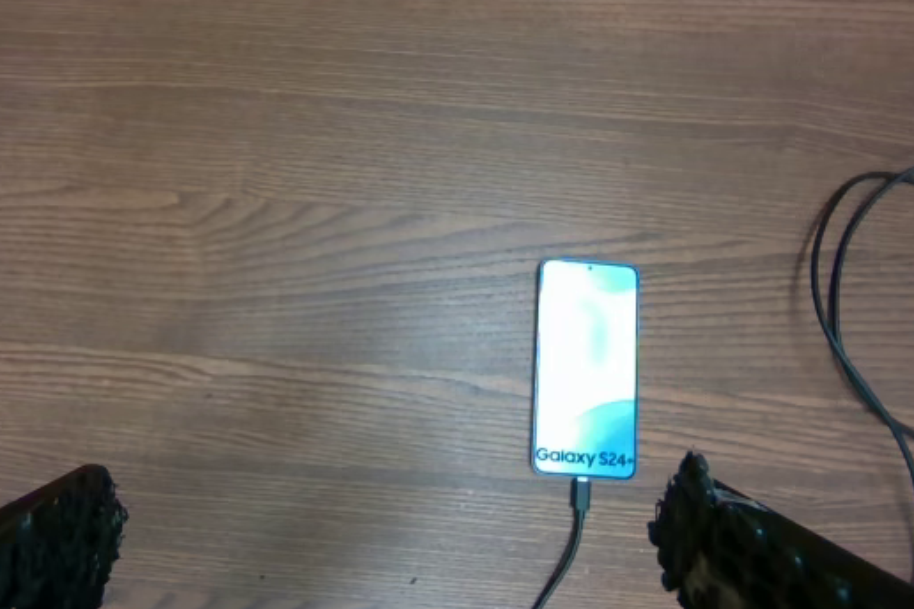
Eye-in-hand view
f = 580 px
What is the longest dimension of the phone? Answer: 16 centimetres.
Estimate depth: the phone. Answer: 42 centimetres.
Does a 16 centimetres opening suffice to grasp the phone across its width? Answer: yes
